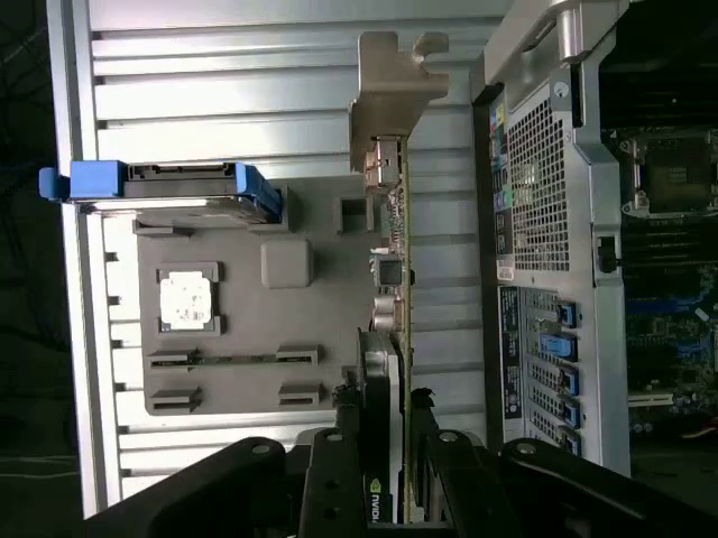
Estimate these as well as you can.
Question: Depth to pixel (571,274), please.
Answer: 0.262 metres

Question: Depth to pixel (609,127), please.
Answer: 0.386 metres

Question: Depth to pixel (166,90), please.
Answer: 0.396 metres

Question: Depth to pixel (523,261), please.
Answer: 0.333 metres

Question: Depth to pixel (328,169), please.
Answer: 0.401 metres

